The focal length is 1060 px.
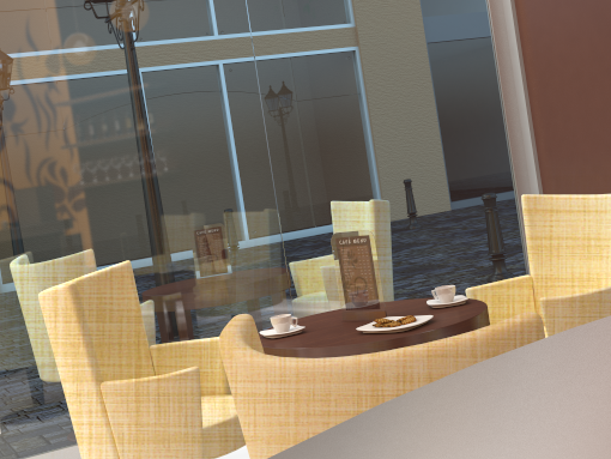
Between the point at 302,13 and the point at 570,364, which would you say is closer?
the point at 570,364

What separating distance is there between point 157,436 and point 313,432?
193 centimetres

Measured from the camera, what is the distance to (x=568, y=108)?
234 inches

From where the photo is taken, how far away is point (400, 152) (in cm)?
602

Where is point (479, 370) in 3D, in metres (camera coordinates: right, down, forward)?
(0.15, 0.12, 0.90)

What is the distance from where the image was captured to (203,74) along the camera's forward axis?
5.54m

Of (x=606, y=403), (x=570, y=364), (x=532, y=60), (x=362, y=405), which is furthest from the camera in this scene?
(x=532, y=60)

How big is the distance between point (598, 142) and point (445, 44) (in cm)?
106

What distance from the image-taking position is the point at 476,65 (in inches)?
245

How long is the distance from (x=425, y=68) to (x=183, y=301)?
194cm

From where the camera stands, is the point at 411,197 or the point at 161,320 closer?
the point at 161,320

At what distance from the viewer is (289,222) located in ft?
18.8

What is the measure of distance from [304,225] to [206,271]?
603 millimetres

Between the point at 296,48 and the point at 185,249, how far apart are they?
4.12 ft

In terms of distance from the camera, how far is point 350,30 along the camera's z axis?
5.89 metres

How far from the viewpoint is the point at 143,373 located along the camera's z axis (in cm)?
417

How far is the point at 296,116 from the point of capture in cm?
576

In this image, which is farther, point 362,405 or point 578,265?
point 578,265

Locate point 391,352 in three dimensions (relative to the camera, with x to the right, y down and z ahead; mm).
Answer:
(131, 188, 1634)

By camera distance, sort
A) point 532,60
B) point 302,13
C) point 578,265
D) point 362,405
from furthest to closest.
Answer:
1. point 532,60
2. point 302,13
3. point 578,265
4. point 362,405

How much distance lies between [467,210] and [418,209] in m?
0.33

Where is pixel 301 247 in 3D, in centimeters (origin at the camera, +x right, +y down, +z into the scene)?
(-2, 10, 577)

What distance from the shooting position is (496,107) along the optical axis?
628 cm
